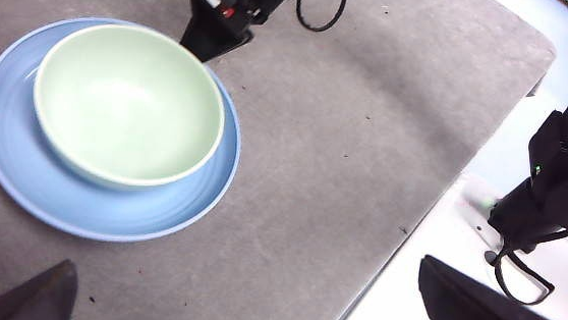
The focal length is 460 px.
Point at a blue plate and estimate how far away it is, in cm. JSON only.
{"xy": [84, 209], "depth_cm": 38.8}
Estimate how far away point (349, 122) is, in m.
0.577
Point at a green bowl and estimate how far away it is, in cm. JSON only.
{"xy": [130, 108], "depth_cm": 43.8}
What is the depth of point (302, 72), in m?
0.611
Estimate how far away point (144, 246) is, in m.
0.404
